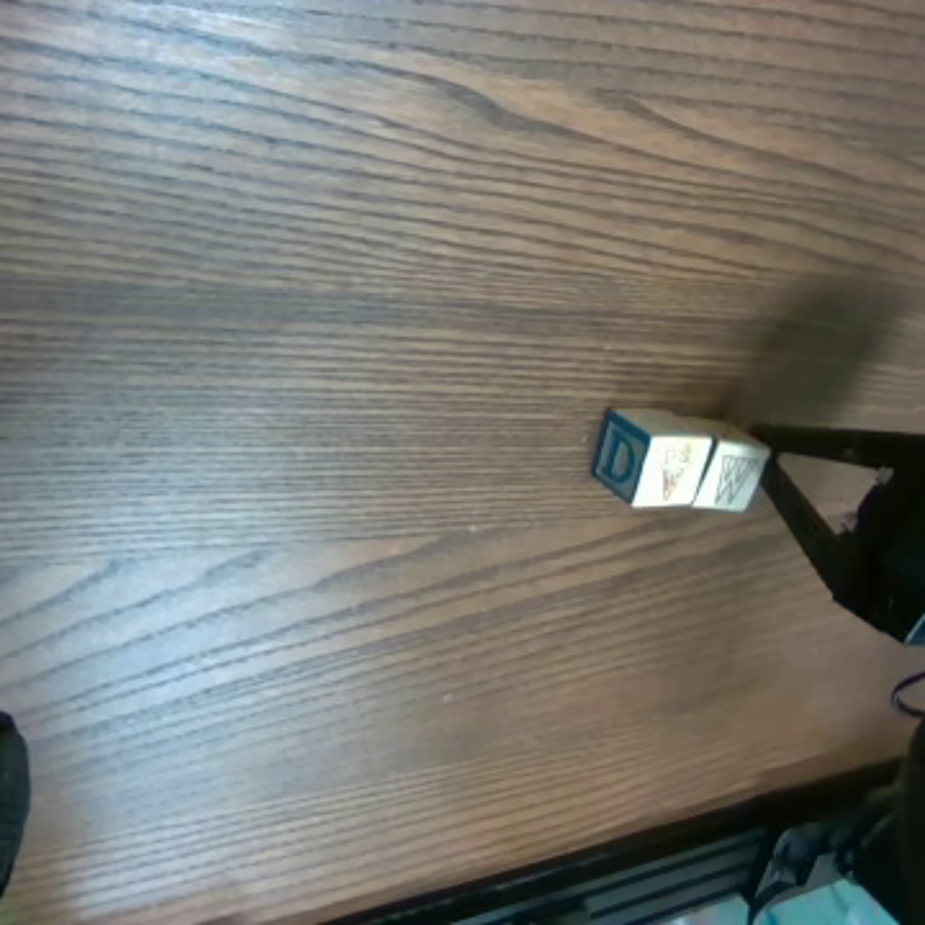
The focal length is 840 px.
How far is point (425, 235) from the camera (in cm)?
26.8
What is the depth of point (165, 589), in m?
0.28
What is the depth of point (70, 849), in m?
0.31
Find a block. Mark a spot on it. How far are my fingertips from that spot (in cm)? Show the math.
Where the fingertips would meet: at (441, 759), depth ≈ 9.5 cm
Block: at (656, 445), depth ≈ 30.8 cm
Forward = object depth − fingertip depth = 30.8 − 9.5 = 21.3 cm
Right of the fingertips ≈ 7.7 cm
Down from the fingertips ≈ -4.1 cm
Distance = √(forward² + right² + down²) = √(21.3² + 7.7² + (-4.1)²) = 23.0 cm
